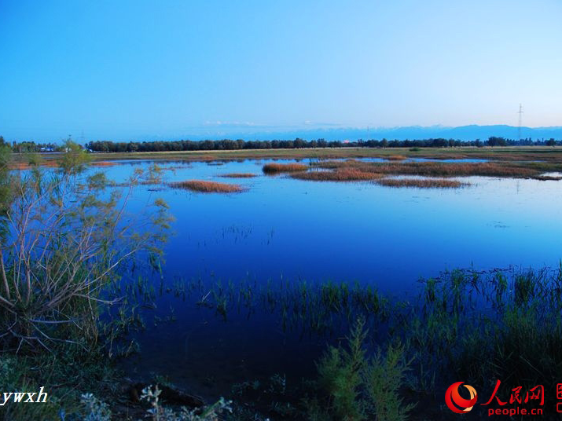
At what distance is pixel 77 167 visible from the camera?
6.69 meters

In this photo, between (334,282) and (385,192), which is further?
(385,192)

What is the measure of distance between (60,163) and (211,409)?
5155 mm

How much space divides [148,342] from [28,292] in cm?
219

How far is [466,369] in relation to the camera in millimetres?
6064

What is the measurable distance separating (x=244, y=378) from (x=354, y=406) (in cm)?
242

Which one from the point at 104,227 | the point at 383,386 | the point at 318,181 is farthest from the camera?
the point at 318,181

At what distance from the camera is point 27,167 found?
8467mm

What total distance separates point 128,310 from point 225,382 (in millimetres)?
3422

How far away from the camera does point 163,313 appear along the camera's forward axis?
8.50 metres

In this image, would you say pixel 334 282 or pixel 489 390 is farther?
pixel 334 282

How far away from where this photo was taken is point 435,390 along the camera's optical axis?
5765 millimetres

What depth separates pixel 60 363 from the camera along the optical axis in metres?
5.76

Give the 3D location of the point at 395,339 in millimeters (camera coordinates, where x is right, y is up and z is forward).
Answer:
(2049, -2309, 7046)

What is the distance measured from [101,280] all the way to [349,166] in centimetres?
3635

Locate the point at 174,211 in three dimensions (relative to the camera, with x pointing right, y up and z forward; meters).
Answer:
(-5.58, -0.06, 20.69)

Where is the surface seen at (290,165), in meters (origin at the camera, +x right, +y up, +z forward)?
(1.03, 4.94, 43.07)

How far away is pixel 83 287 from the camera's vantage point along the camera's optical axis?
6.57 meters

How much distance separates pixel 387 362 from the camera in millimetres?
4723

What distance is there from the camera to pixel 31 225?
33.1ft

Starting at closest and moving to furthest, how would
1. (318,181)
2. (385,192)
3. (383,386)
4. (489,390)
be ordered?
(383,386)
(489,390)
(385,192)
(318,181)

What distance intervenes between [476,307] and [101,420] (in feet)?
25.8

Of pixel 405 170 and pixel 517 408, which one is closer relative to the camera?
pixel 517 408
